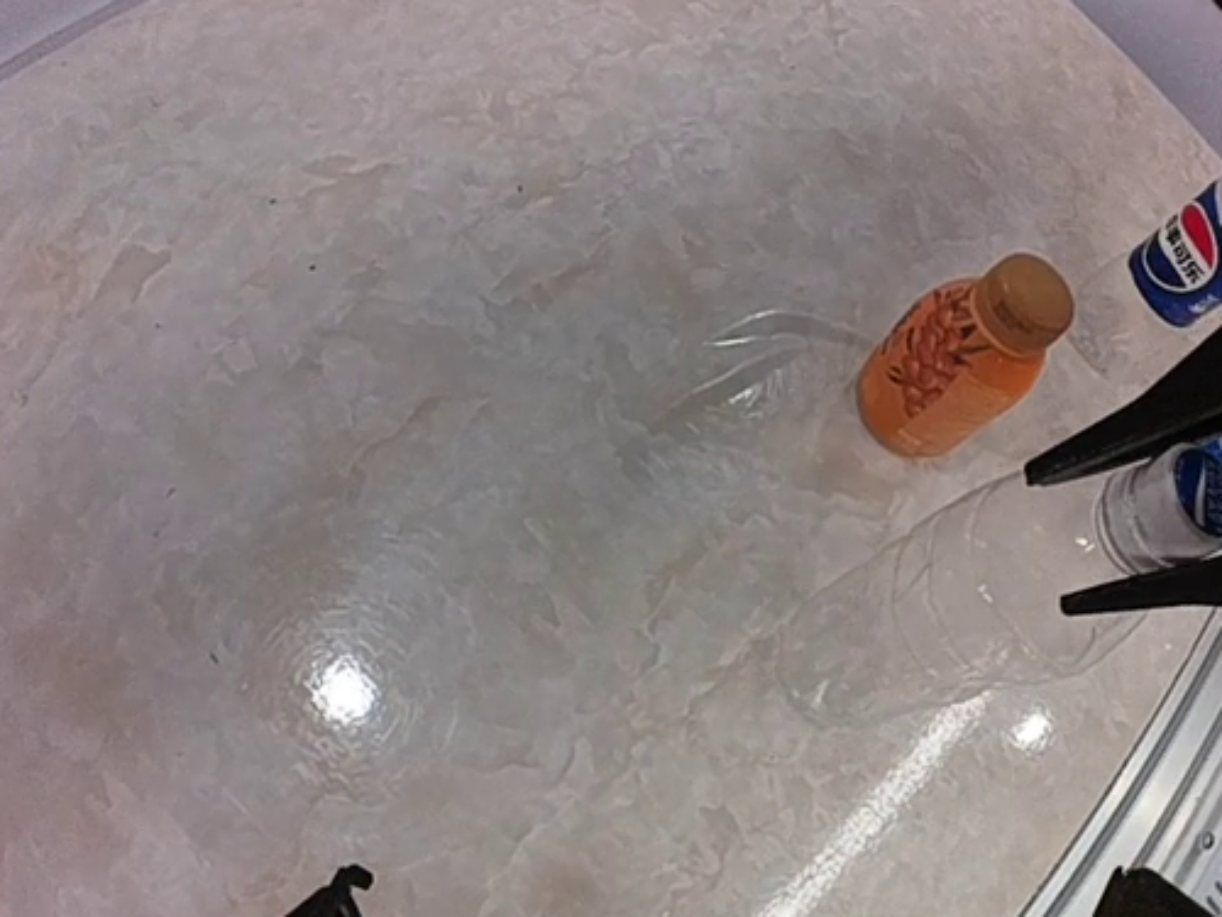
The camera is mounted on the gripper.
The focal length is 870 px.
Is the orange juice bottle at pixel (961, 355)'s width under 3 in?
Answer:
Yes.
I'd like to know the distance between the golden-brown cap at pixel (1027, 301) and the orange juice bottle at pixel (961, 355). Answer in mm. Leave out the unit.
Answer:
38
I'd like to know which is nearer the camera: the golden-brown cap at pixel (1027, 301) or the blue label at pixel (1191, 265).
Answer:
golden-brown cap
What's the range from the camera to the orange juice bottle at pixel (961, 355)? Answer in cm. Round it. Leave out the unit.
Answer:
35
